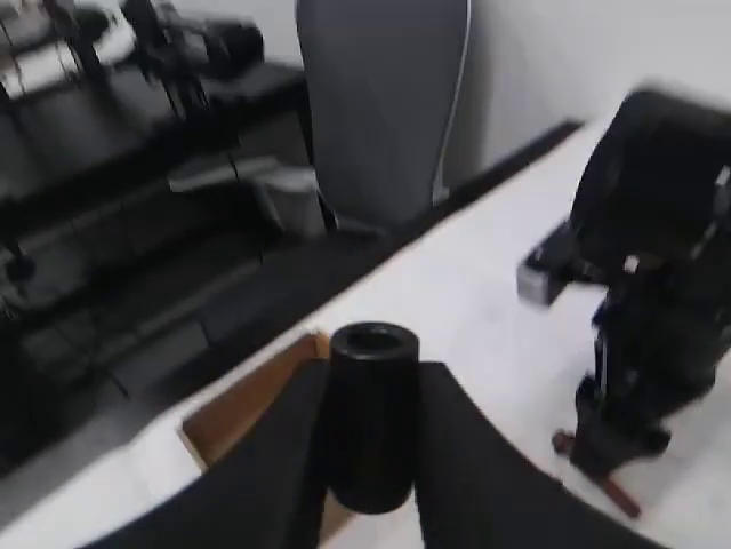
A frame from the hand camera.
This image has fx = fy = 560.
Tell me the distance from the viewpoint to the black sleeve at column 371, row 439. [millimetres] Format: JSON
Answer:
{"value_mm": 103}
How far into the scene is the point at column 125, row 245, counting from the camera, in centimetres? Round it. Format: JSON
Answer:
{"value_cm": 234}
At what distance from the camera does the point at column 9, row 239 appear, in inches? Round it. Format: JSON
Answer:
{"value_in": 46}
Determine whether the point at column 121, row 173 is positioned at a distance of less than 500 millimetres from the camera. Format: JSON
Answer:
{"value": false}
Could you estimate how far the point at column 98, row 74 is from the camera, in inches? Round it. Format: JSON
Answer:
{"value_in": 75}
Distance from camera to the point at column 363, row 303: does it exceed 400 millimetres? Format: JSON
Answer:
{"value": true}
